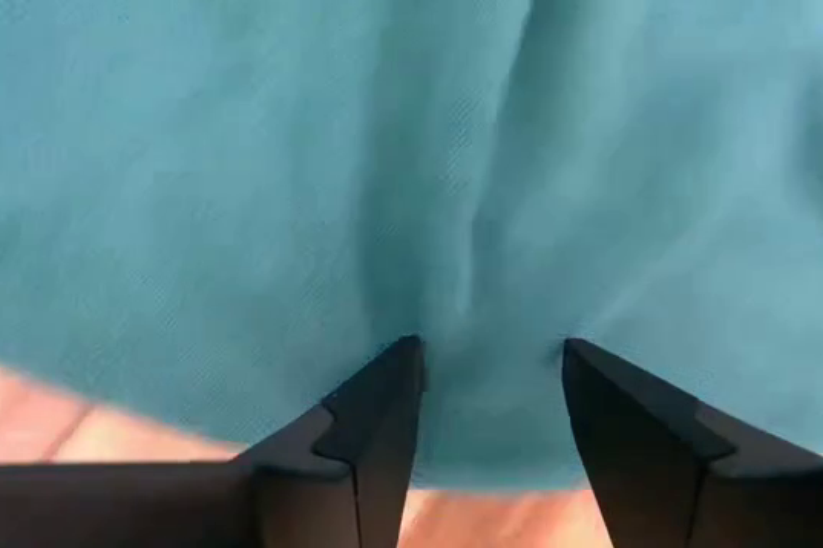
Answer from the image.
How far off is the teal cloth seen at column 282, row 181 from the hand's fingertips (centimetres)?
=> 6 centimeters in a straight line.
